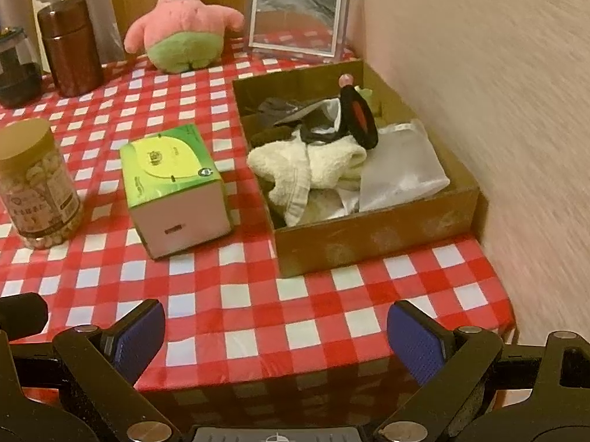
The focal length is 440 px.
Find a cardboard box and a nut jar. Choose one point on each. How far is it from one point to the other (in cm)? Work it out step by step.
Cardboard box: pixel (175, 192), depth ≈ 41.8 cm
Nut jar: pixel (26, 166), depth ≈ 43.1 cm
Gap in the image plane ≈ 18.5 cm
Depth gap = 43.1 - 41.8 = 1.3 cm
Straight-line distance = √(gap in the image plane² + depth gap²) = √(18.5² + 1.3²) = 18.5 cm
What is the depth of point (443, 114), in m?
0.50
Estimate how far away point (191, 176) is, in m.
0.43
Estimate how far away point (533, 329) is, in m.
0.34
